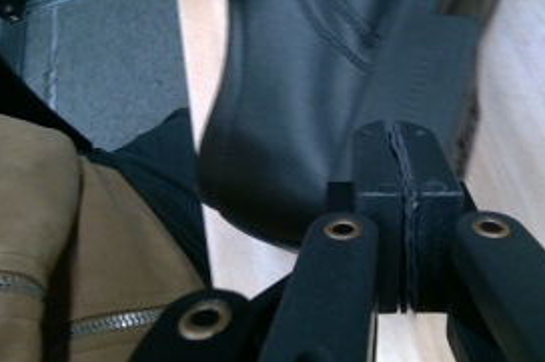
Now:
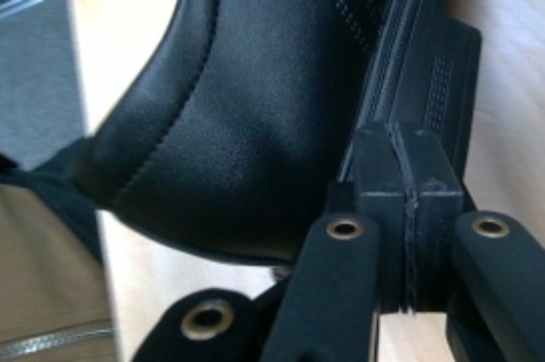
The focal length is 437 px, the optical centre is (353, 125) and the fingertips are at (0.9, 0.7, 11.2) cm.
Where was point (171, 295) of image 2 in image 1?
[266, 279]
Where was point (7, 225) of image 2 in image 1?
[108, 203]
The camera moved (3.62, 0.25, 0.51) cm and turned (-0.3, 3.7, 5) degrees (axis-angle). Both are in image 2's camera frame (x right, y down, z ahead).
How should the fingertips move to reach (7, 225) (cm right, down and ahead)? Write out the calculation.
Match in image 1: (108, 203)
Lens distortion: small
With the camera's turn undone = (108, 203) rotated by (0.3, -3.7, -5) degrees = (78, 227)
Shift in x = 78 - 7 = 71 px
Pixels from centre = 78 - 353 = -275 px
Depth = (focal length * move right - pixels from centre * move ahead) / shift = (437 * 3.62 - (-275) * 0.51) / 71 = (1581.94 - (-140.25)) / 71 = 1722.19 / 71 = 24.3 cm
Right of the camera: about -19.5 cm
Down from the camera: about 5.6 cm
From the fingertips = (right, down, depth) - fingertips = (-19.5, 5.6, 24.3) - (0.9, 0.7, 11.2) = (-20.4, 4.9, 13.1) cm
Between the fingers? no
